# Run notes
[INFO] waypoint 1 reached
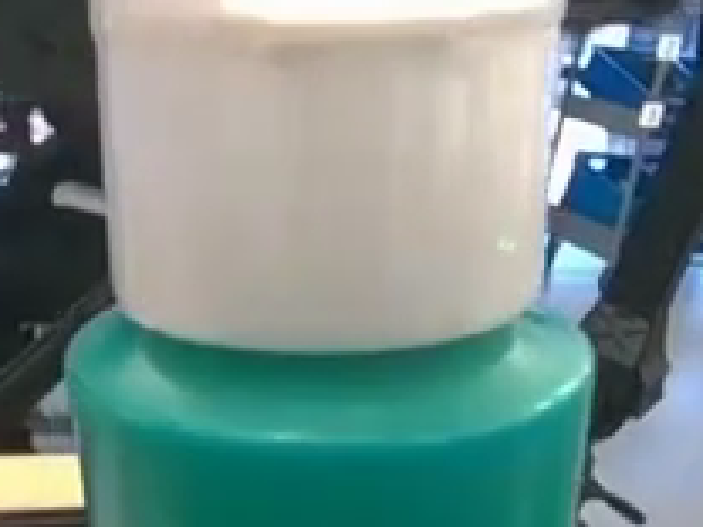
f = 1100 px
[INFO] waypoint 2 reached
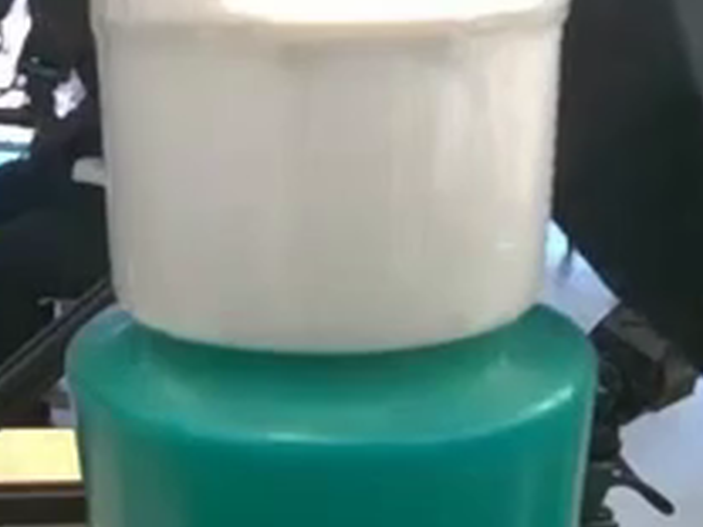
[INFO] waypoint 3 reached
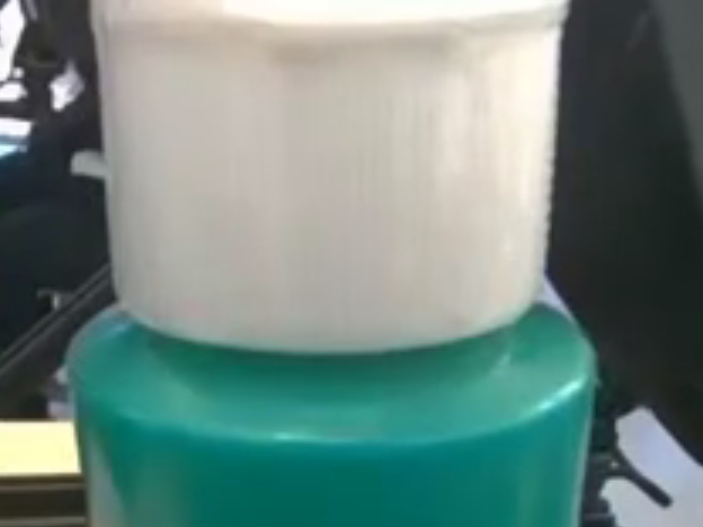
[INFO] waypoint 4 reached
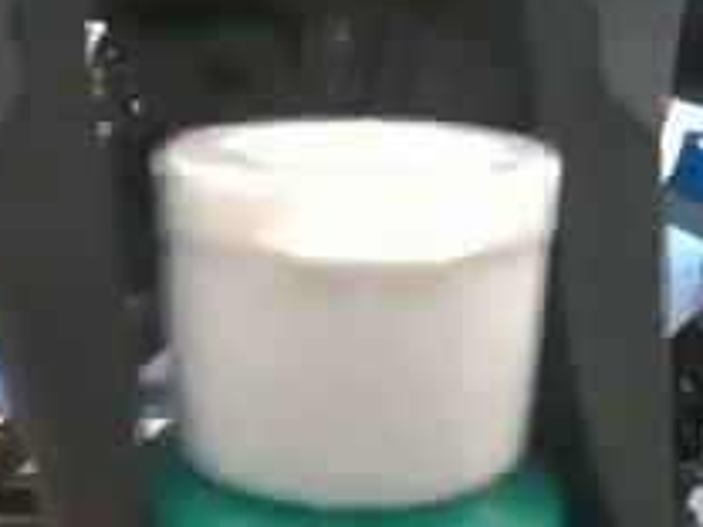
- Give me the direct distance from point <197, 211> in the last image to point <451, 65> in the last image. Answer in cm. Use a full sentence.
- The estimated distance from point <451, 65> in the last image to point <197, 211> in the last image is 4.4 cm.
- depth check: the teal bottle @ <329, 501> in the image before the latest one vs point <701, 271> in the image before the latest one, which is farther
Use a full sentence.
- Of the teal bottle @ <329, 501> in the image before the latest one and point <701, 271> in the image before the latest one, the more remote from the camera is point <701, 271> in the image before the latest one.
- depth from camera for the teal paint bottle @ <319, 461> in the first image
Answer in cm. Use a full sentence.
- The distance between the lens and the teal paint bottle @ <319, 461> in the first image is 6.0 cm.
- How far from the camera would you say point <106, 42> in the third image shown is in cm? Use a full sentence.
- Point <106, 42> in the third image shown lies at roughly 6.4 cm from the camera.
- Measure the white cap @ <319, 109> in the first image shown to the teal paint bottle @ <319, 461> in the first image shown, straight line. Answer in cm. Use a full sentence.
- Going straight from the white cap @ <319, 109> in the first image shown to the teal paint bottle @ <319, 461> in the first image shown covers 1.9 cm.
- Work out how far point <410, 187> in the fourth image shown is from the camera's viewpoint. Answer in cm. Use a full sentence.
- From where the picture was taken, point <410, 187> in the fourth image shown is about 7.2 cm away.
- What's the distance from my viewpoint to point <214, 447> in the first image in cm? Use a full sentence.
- Looking through the camera, point <214, 447> in the first image is about 6.1 cm away.
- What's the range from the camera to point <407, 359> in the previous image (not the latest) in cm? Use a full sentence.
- The camera sees point <407, 359> in the previous image (not the latest) at a depth of 6.5 cm.
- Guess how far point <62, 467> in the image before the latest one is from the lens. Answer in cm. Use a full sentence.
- From the lens, point <62, 467> in the image before the latest one is about 67.5 cm away.
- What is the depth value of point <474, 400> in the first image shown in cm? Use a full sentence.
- From the lens, point <474, 400> in the first image shown is about 6.4 cm away.
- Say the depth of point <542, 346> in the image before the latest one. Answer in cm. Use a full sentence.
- The range from the camera to point <542, 346> in the image before the latest one is 6.9 cm.
